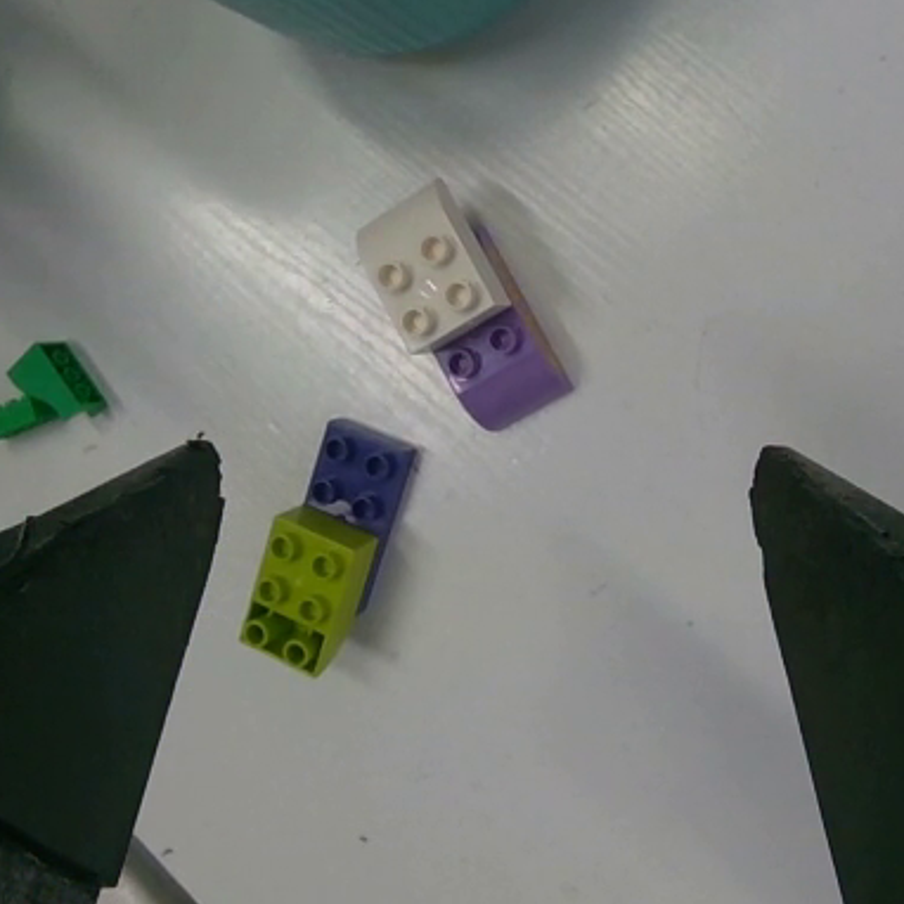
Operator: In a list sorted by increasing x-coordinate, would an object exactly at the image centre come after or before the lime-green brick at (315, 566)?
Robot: after
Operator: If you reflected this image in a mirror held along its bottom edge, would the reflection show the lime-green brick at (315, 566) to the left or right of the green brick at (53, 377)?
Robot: right
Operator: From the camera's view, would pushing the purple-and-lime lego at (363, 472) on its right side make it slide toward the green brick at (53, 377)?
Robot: yes
